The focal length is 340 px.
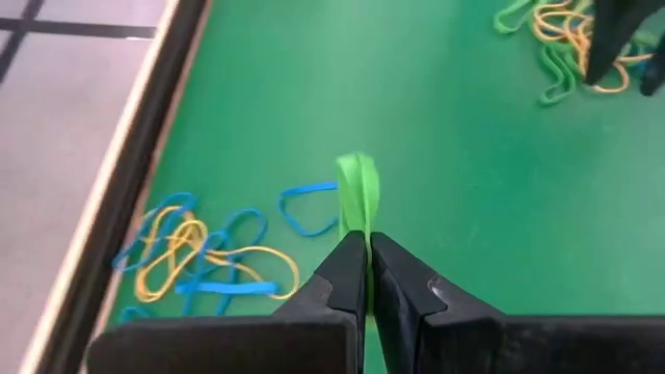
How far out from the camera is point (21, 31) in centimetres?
144.6

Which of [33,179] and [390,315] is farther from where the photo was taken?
[33,179]

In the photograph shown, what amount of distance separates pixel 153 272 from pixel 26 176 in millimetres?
1345

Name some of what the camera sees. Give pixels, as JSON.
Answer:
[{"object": "green rubber band", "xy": [357, 192]}]

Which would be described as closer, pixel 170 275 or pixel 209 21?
pixel 170 275

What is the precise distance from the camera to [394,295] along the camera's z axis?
0.07m

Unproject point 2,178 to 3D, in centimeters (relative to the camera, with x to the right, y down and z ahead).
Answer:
(-120.2, -4.4, 120.3)

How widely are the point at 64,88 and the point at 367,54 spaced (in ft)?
4.97

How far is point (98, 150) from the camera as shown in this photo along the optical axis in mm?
1229

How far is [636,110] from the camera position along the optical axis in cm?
31.9

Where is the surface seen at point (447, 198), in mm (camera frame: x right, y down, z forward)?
(97, 8, 293)

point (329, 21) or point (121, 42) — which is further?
point (121, 42)

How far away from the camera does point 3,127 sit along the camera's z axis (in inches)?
50.31

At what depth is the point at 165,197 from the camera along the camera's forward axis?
11.72 inches

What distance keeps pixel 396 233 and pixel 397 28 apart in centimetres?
22.4

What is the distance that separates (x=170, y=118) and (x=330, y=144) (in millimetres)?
160

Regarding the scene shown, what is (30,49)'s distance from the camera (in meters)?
1.41

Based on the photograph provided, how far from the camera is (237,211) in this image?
293 mm
